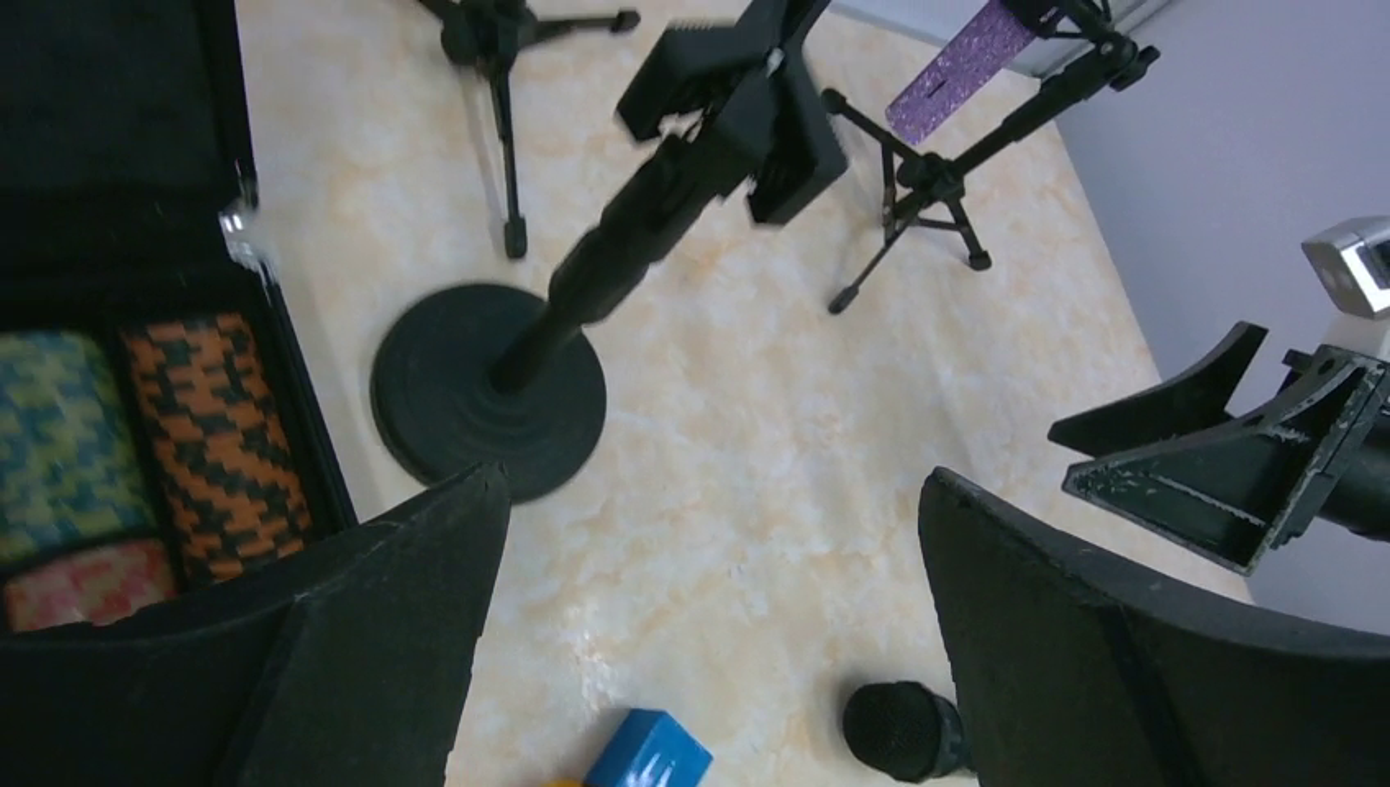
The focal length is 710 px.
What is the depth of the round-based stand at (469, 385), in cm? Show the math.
Real size: about 10.6 cm
Opposite edges: (375, 365), (604, 414)
Size in pixels = sqrt((604 - 375)^2 + (414 - 365)^2) = 234 px
Distance from the camera = focal length * real size / size in pixels = 710 * 10.6 / 234 = 32.2 cm
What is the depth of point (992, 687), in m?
0.109
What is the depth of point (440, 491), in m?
0.123
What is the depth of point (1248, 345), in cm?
38.3
